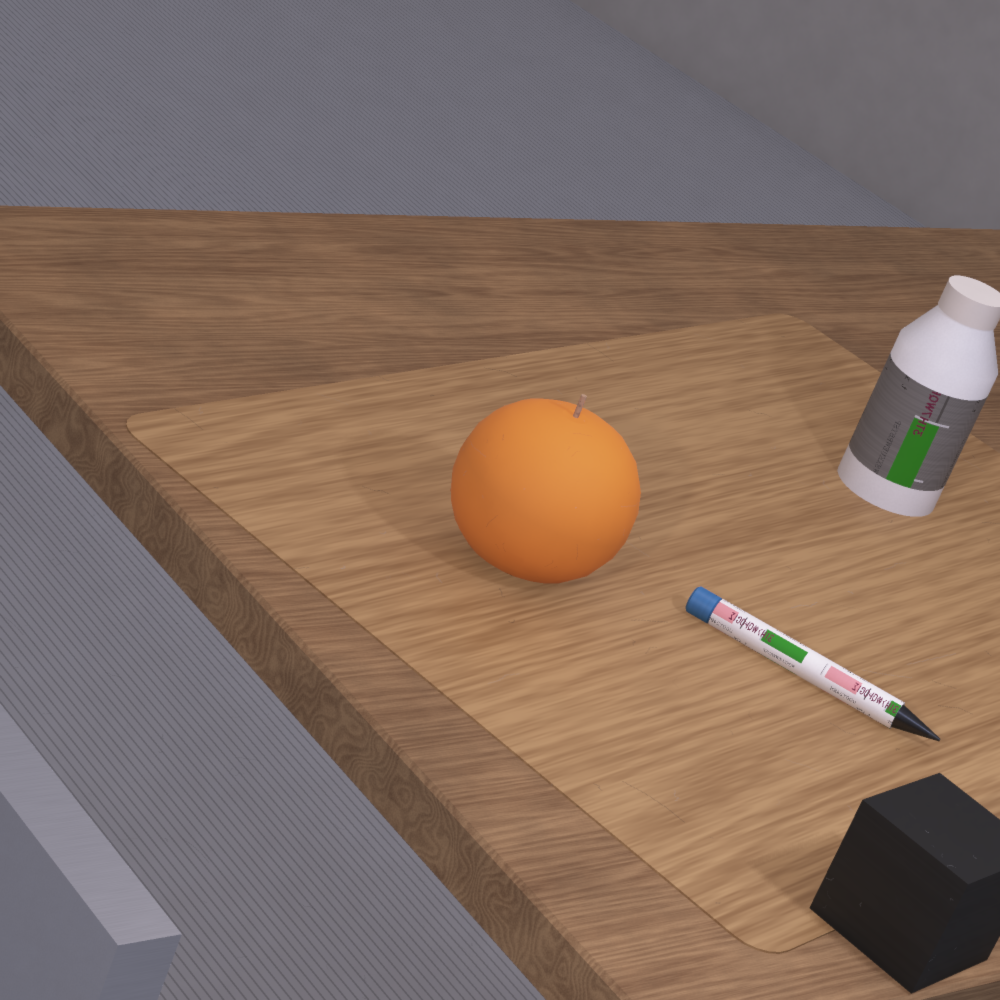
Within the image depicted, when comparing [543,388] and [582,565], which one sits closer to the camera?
[582,565]

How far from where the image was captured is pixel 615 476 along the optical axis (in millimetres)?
1199

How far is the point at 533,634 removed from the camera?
119.3 centimetres

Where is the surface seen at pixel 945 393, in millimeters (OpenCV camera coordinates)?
(213, -51, 1392)

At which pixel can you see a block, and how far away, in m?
(917,882), 1.051 m

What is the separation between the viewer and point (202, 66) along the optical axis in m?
3.594

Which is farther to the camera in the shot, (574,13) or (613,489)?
(574,13)

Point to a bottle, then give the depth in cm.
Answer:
(925,402), 139.5 cm

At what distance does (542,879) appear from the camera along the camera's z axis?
3.420ft

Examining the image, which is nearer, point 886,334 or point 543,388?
point 543,388

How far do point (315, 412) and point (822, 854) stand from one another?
1.062 ft

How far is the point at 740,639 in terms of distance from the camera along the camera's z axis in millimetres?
1244

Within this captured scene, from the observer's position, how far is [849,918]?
3.522 ft

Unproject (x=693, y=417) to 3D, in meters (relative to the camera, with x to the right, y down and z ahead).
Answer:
(0.095, -0.041, 1.438)

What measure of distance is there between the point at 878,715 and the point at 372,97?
2.575 meters

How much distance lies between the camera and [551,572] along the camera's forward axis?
3.953 ft

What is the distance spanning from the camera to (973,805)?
1.088 meters

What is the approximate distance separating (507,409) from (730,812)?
201mm

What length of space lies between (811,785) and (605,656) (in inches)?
3.97
